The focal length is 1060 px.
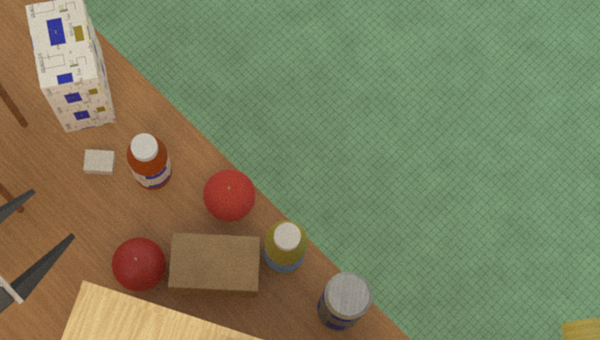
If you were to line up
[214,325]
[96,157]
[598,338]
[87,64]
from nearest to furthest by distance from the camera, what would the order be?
[598,338]
[214,325]
[87,64]
[96,157]

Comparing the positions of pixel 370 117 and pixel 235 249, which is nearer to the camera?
pixel 235 249

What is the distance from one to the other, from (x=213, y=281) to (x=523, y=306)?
3.157 feet

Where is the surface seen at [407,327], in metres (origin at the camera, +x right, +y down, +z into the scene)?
(0.203, 0.299, 2.003)

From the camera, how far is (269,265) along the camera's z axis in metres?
1.279

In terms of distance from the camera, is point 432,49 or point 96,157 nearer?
point 96,157

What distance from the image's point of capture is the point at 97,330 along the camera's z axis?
95.6cm

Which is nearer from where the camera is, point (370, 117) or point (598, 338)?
point (598, 338)

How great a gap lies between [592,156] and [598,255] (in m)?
0.198

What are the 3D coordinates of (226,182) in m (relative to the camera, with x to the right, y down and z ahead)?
(-0.088, 0.014, 1.263)

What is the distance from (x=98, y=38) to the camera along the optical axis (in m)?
1.362

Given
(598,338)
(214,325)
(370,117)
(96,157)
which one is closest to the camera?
(598,338)

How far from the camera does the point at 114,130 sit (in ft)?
4.371

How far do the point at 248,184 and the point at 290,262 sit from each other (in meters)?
0.118

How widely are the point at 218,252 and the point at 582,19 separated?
1.228 metres

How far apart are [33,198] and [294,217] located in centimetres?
80.7

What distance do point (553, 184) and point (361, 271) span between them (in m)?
0.421

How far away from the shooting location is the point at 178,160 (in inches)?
52.23

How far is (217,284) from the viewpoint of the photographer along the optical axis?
1.230 metres

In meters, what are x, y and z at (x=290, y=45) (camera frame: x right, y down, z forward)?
(-0.019, -0.251, 2.134)

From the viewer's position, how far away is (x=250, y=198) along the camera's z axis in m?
1.271

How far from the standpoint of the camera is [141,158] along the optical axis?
47.38 inches

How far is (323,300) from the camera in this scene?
1.180 metres
